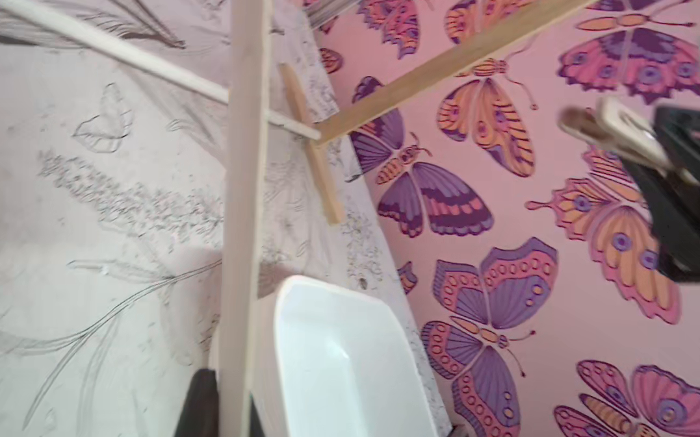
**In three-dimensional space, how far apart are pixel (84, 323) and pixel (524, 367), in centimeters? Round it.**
67 cm.

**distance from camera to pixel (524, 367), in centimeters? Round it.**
76 cm.

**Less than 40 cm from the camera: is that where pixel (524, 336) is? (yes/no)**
No.

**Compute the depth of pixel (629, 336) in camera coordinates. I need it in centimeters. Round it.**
72 cm.

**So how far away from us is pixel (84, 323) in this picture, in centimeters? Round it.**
21 cm.

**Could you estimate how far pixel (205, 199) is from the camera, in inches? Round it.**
14 in.

